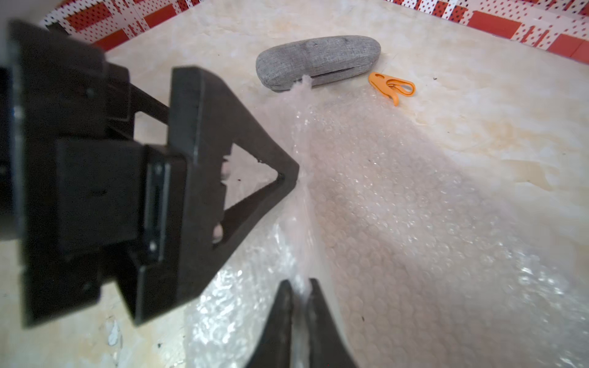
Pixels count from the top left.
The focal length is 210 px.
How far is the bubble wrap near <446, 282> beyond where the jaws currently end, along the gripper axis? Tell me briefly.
2.0 in forward.
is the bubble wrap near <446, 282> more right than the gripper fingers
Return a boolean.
True
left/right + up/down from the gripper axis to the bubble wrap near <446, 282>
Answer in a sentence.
Move the gripper 4.7 in right and 2.0 in down.
